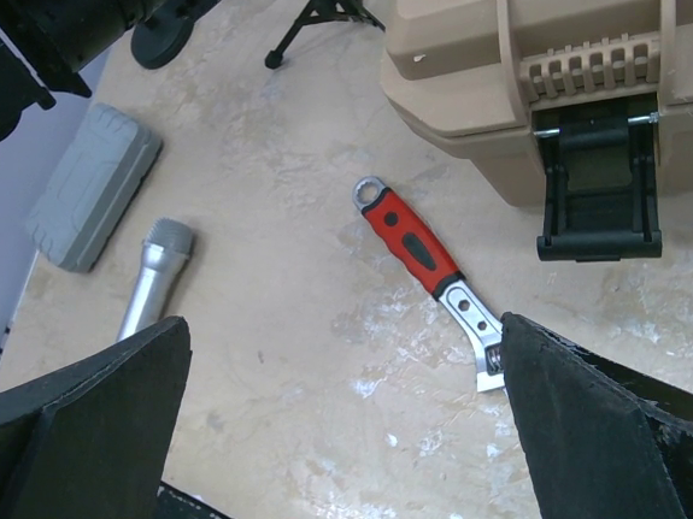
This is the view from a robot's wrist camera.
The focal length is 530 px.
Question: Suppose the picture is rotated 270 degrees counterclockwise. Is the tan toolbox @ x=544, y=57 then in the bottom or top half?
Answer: Bottom

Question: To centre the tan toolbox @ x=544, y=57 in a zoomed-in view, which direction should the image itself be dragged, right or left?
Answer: Left

